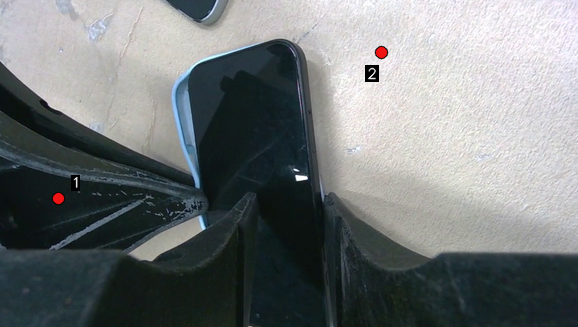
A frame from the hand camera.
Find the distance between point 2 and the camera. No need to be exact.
It's 136 millimeters away.

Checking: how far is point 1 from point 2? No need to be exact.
approx 149 millimeters

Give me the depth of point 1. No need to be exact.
Point 1 sits about 120 millimeters away.

